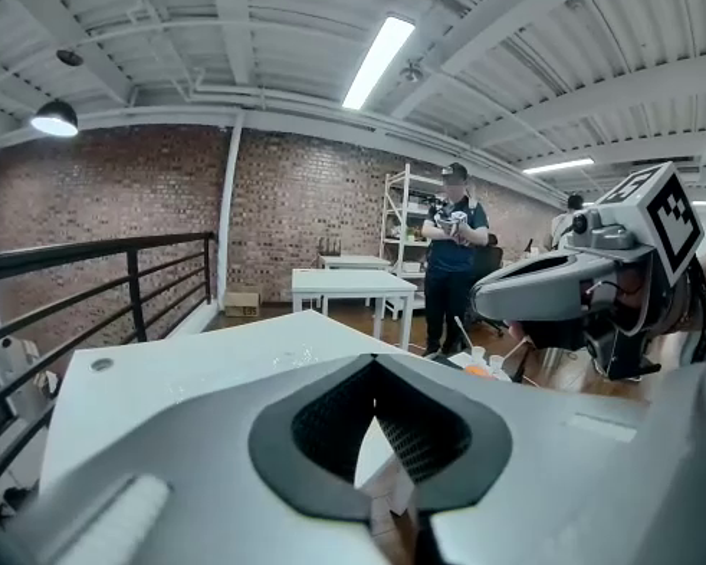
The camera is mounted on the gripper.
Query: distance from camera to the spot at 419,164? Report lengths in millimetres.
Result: It's 3047 millimetres away.
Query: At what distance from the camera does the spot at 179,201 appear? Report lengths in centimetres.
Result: It's about 237 centimetres away.
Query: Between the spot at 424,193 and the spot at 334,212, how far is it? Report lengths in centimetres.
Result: I get 136 centimetres.
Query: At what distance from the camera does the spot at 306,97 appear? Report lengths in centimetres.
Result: Depth: 197 centimetres.
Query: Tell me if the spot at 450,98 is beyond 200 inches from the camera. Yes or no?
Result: no
